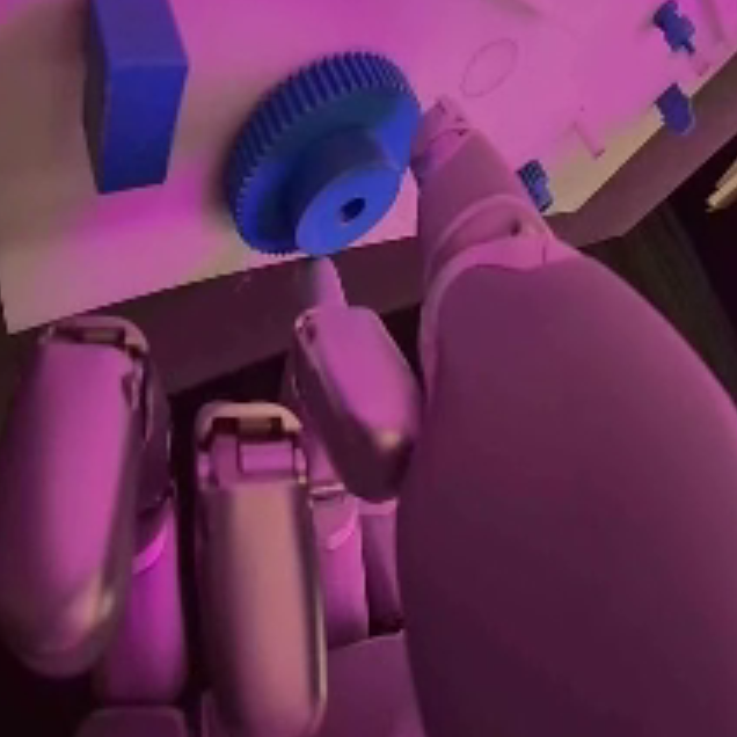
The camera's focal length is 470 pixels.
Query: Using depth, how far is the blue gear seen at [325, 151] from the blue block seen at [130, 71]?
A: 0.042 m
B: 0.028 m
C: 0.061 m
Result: C
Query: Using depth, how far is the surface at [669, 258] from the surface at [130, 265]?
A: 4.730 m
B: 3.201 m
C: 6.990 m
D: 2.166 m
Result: D
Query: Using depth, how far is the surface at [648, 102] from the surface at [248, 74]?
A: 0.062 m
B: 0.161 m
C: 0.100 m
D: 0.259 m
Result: D
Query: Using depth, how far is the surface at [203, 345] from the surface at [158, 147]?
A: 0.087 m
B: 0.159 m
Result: B
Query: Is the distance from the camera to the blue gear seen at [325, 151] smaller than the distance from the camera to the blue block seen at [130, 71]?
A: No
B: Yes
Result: A
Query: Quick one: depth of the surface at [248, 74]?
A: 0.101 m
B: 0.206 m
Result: A
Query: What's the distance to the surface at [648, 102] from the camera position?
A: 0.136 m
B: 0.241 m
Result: B
